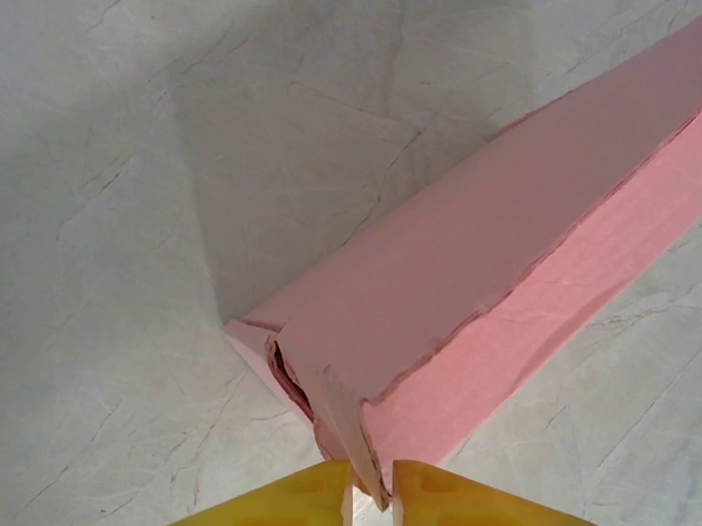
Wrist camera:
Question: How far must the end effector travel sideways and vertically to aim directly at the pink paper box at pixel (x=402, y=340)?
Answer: Right by 0.5 centimeters and up by 3.1 centimeters.

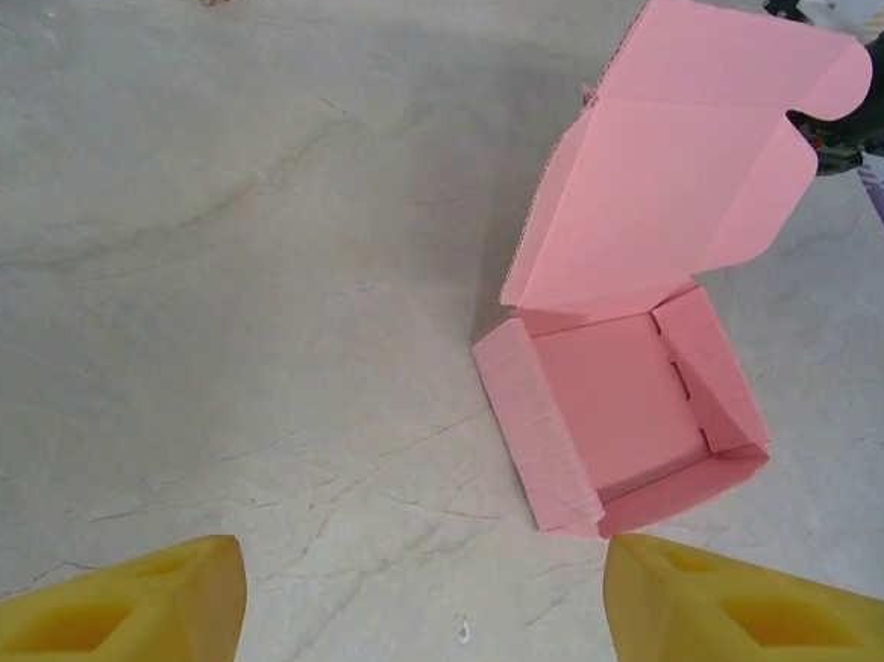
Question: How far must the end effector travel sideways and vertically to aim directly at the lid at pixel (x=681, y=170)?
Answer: Right by 12.6 centimeters and up by 2.2 centimeters.

